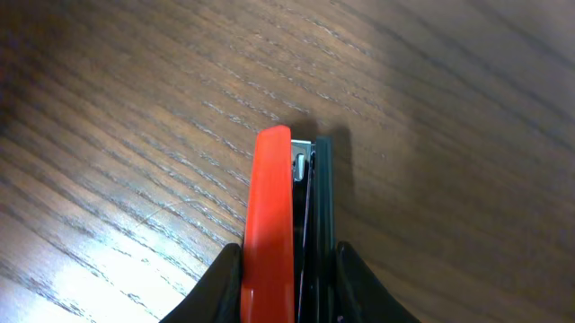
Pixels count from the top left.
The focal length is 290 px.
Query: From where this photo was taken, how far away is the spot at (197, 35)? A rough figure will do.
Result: approximately 11 centimetres
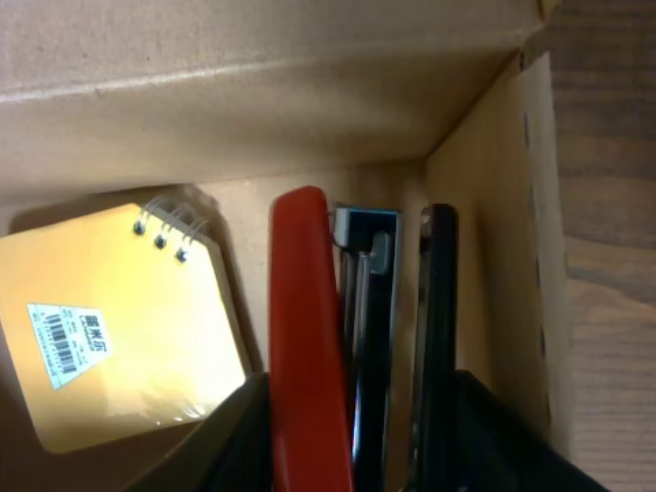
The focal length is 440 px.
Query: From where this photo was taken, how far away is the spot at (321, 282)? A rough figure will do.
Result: approximately 9 centimetres
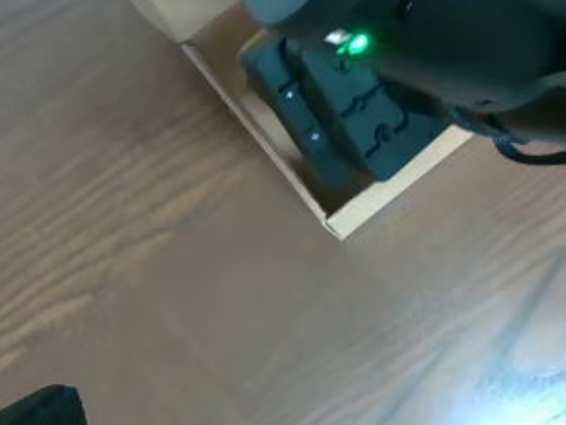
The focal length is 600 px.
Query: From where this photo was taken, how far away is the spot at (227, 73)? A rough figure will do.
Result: approximately 36 centimetres
